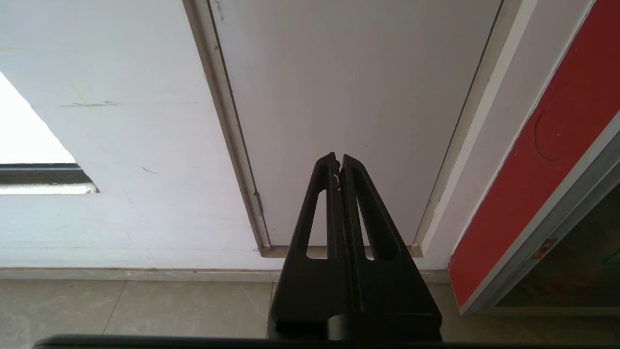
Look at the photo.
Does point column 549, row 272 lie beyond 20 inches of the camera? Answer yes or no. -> yes
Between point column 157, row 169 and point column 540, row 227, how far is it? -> 912 millimetres
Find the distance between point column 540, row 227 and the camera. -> That's 646 millimetres.
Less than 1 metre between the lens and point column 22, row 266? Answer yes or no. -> no
